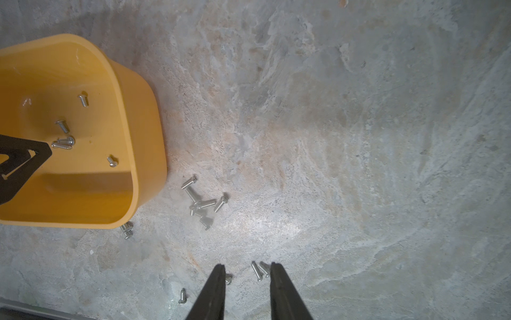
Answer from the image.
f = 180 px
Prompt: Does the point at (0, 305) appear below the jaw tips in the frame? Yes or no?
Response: yes

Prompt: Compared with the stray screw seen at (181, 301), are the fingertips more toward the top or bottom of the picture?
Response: top

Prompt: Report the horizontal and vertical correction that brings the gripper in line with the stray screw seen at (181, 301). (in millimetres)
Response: left: 100 mm, down: 196 mm

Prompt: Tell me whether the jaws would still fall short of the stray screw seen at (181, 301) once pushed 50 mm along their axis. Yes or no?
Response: yes

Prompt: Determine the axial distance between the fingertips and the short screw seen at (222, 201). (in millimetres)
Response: roughly 116 mm

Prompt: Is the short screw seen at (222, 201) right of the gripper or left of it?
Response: left

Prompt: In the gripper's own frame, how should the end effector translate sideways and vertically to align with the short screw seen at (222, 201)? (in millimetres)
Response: left: 33 mm, down: 43 mm

